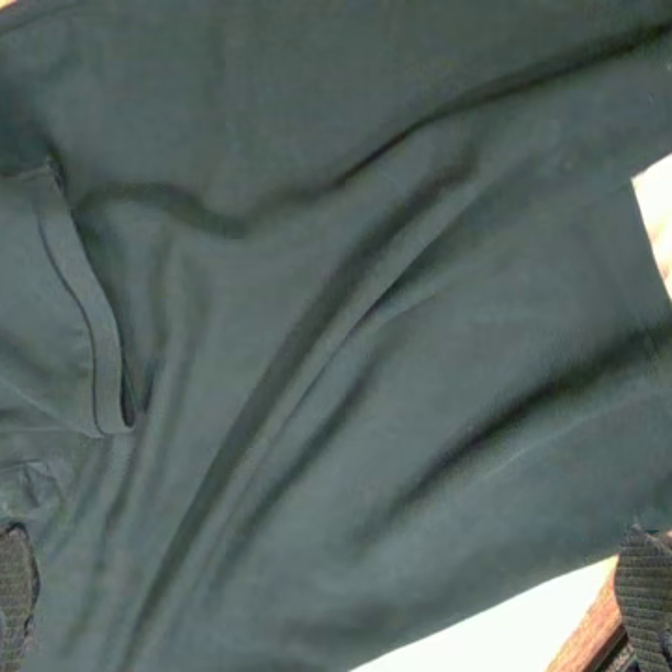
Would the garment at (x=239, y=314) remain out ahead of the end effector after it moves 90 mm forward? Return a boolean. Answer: True
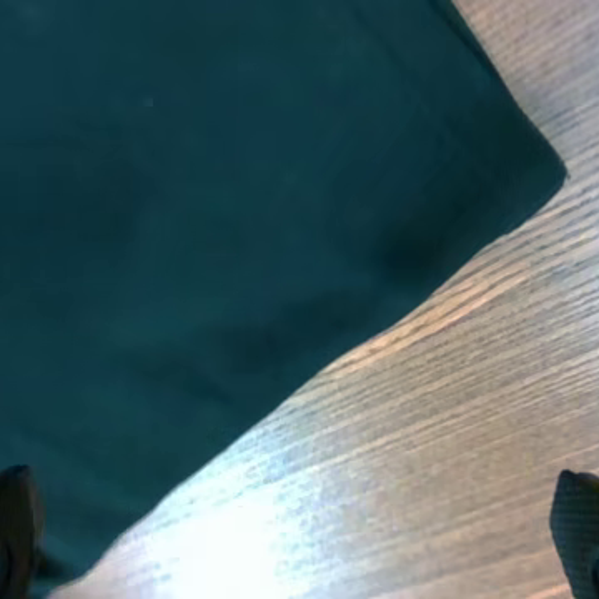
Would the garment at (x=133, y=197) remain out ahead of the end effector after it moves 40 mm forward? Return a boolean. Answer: True
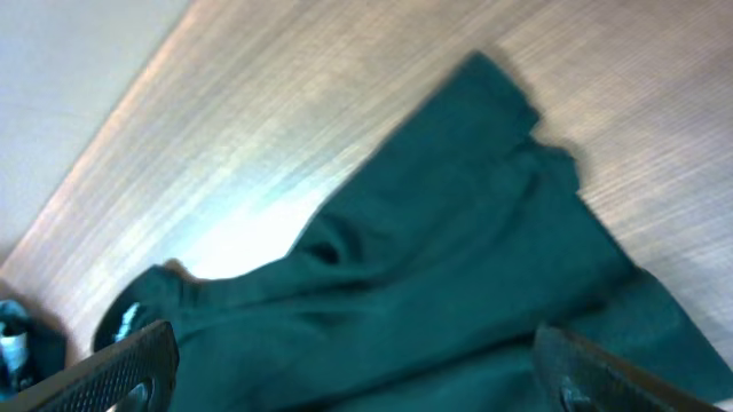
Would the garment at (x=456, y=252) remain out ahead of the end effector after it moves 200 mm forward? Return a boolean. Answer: False
